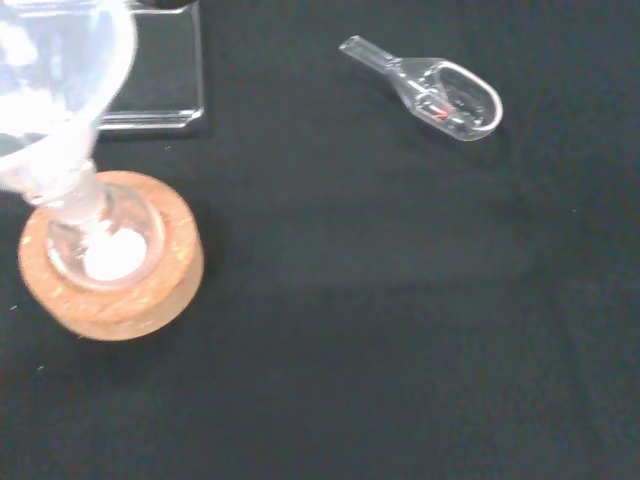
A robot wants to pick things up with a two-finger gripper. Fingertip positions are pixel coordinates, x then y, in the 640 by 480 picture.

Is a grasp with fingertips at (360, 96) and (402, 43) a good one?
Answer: Yes

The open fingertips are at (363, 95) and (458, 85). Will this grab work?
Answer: No

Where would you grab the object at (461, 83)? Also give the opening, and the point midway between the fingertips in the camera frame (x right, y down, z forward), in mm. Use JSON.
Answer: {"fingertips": [[394, 128], [431, 55]], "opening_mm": 65, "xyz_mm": [55, -92, 374]}

